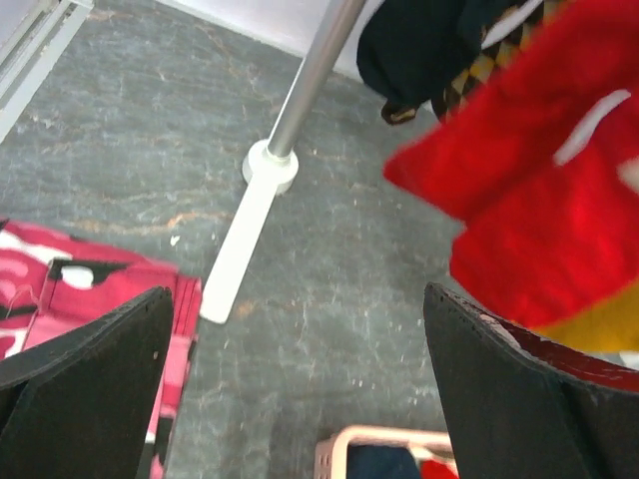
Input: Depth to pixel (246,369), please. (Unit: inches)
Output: 15.4 in.
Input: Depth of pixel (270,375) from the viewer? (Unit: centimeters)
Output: Close to 39.5 cm.
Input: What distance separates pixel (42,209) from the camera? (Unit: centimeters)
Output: Roughly 38.7 cm.
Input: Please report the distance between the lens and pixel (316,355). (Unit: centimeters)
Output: Maybe 41.9 cm.
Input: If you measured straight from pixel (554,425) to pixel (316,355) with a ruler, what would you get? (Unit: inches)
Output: That's roughly 14.1 in.
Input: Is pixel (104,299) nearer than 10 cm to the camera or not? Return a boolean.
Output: False
